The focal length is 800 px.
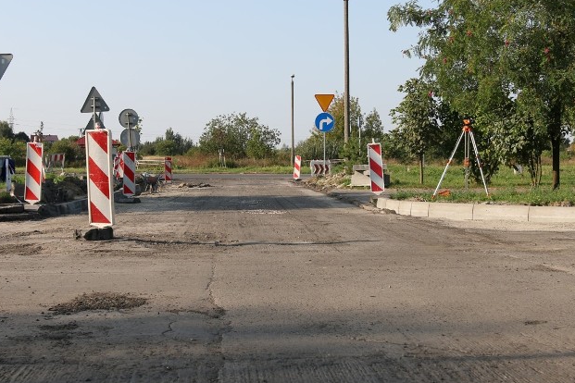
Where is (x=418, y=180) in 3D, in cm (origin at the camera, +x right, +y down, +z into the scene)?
(555, -46, 3423)

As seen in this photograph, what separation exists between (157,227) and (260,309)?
27.9ft

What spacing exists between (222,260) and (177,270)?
1.00 m

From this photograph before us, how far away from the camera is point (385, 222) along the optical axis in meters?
16.3

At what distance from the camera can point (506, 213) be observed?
54.4 feet

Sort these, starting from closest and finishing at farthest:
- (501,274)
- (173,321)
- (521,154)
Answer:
(173,321) < (501,274) < (521,154)

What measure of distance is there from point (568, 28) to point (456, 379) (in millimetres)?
17400

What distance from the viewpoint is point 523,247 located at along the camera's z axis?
11.4 metres

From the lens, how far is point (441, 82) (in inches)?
913

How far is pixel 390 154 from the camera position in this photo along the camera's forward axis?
39308 millimetres

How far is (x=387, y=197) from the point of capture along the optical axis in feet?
68.3

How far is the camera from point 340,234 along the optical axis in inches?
533

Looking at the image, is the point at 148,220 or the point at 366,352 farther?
the point at 148,220

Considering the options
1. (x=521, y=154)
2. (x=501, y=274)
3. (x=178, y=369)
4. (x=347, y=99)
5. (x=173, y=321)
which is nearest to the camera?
(x=178, y=369)

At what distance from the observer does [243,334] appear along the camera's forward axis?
19.7ft

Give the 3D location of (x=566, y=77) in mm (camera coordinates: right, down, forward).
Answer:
(6818, -2799, 19647)

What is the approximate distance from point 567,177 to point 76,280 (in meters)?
30.6

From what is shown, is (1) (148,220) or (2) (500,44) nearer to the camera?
(1) (148,220)

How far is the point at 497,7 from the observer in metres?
20.6

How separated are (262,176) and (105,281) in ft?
154

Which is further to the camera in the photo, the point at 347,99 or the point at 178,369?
the point at 347,99

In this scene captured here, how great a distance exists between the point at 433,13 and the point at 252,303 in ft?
60.3

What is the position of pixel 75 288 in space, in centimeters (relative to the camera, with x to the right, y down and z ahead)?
(-211, 96, 799)
